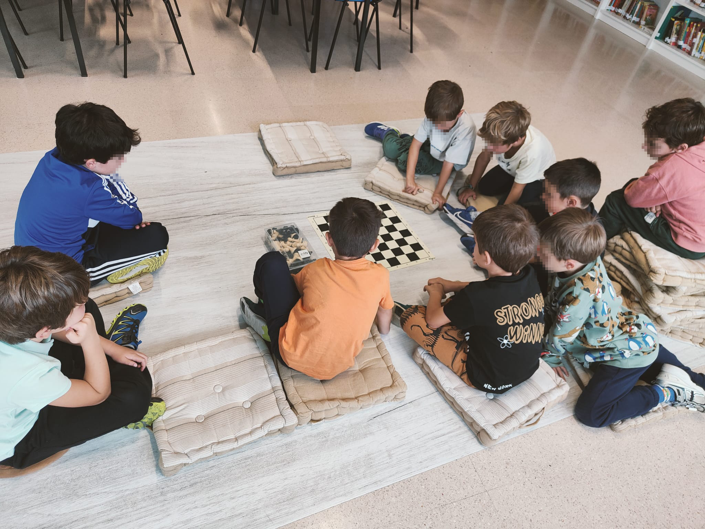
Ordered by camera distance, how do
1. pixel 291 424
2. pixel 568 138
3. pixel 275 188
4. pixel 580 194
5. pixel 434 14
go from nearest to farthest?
pixel 291 424, pixel 580 194, pixel 275 188, pixel 568 138, pixel 434 14

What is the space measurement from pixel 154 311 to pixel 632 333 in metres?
1.89

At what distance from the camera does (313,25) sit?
3594 millimetres

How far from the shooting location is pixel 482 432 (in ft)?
5.44

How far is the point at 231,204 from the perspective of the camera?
7.86 feet

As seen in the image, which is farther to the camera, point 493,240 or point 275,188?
point 275,188

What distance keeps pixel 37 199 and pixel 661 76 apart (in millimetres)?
5159

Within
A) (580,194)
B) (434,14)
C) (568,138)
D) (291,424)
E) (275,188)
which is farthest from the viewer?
(434,14)

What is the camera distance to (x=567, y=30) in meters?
5.09

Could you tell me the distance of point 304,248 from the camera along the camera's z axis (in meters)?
2.19

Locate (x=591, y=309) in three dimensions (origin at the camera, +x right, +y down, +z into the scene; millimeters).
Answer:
(883, 166, 1695)

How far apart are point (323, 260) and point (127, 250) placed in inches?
34.4

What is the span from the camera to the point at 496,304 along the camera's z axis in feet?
5.07

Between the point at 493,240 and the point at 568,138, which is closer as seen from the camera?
the point at 493,240

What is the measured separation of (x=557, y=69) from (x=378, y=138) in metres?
2.41

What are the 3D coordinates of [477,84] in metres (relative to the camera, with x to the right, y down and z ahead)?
(1.07, -1.53, 3.90)

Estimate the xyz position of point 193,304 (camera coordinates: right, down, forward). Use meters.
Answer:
(-0.67, 0.17, 1.93)

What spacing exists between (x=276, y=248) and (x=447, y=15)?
4045 millimetres

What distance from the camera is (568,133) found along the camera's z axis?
11.4 ft

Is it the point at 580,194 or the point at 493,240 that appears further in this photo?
the point at 580,194

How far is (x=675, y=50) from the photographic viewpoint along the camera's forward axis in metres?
4.64

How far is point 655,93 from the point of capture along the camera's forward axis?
13.4ft

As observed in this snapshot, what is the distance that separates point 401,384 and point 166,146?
6.39 feet
